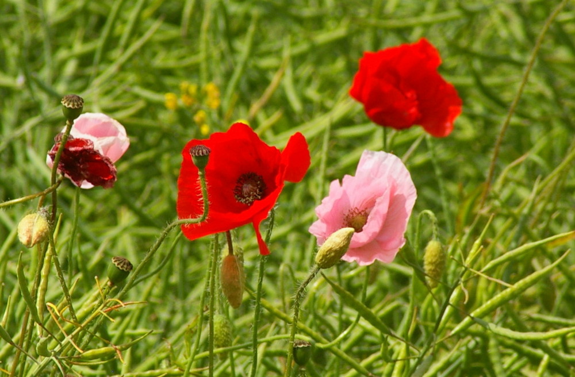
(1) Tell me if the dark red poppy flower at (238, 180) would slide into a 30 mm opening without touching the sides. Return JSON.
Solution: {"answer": false}
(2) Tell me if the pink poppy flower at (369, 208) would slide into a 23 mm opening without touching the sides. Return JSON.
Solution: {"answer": false}
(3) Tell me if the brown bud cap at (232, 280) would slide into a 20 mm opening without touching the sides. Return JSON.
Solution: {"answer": true}
